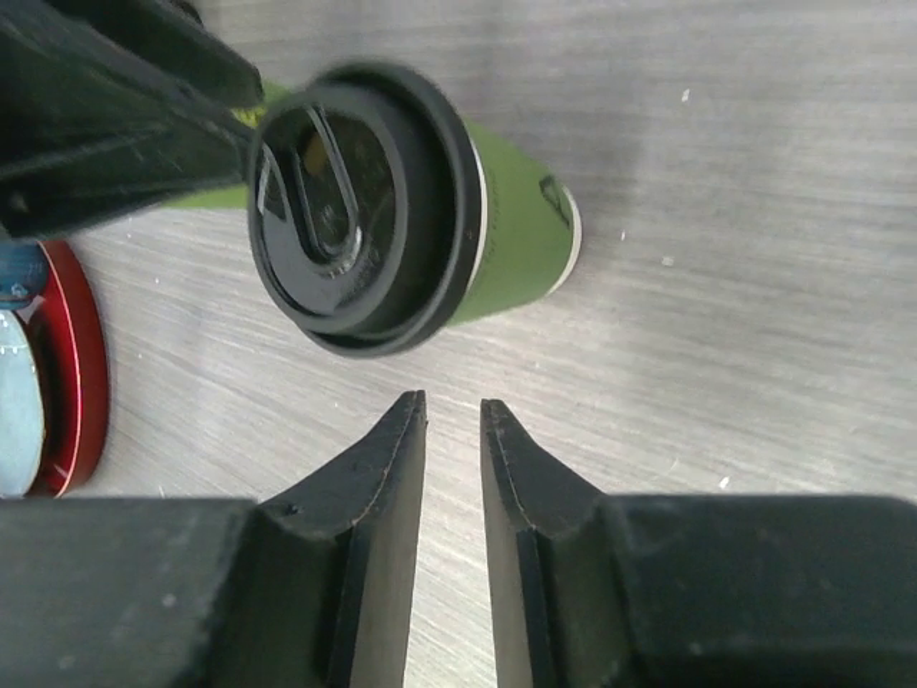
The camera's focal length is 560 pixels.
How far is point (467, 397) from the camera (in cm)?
28.9
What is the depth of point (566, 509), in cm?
7.5
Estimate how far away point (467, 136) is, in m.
0.153
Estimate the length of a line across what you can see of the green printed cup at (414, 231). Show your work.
True size ≈ 8.1 cm
Edge pixels: (351, 63), (450, 324)
Size in pixels = sqrt((450 - 351)^2 + (324 - 63)^2) = 279 px
